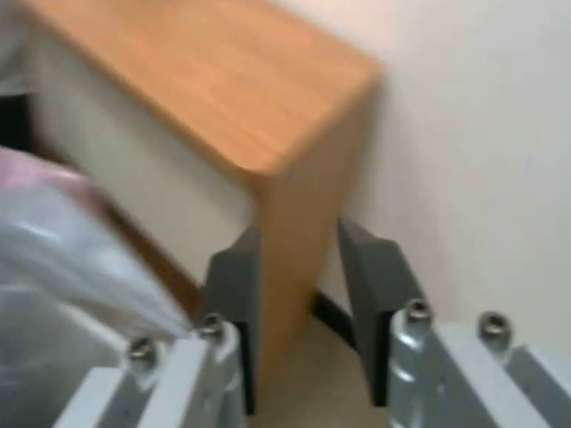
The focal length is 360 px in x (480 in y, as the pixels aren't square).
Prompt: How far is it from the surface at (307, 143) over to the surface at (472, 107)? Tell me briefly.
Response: 286 millimeters

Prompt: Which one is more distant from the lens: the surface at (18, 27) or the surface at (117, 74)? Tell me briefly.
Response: It's the surface at (18, 27).

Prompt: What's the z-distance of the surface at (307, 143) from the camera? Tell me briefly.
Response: Its depth is about 356 millimeters.

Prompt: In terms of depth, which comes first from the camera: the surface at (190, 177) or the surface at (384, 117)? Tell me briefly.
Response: the surface at (190, 177)

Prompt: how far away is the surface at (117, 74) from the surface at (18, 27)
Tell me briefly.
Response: 263 millimeters or so.

